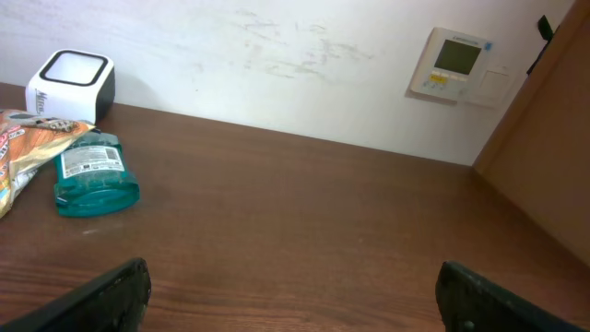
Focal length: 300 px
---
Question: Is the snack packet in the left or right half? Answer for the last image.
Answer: left

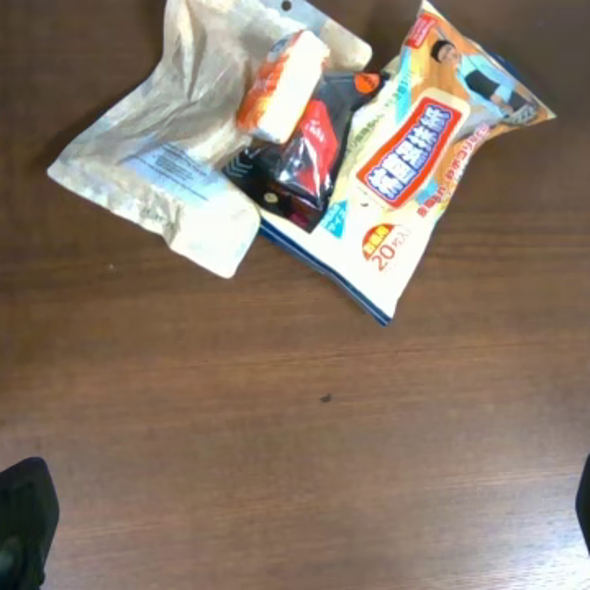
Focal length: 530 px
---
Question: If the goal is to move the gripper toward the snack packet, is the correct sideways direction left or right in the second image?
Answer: right

